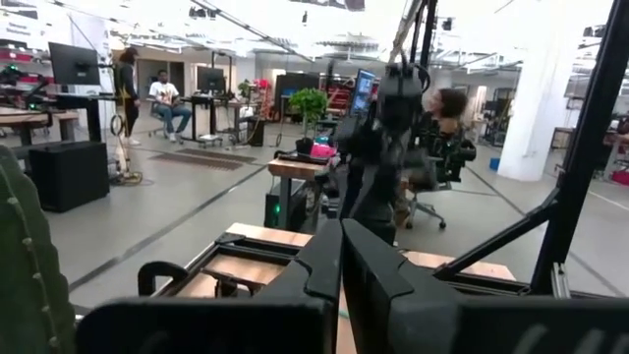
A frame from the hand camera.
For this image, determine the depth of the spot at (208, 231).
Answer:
Roughly 2771 mm
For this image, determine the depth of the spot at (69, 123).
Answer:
Roughly 3369 mm
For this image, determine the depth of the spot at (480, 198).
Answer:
Roughly 4255 mm
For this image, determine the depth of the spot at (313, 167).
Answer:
Roughly 1833 mm
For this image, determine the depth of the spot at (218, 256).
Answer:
Roughly 772 mm
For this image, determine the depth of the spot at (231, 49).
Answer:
Roughly 5453 mm
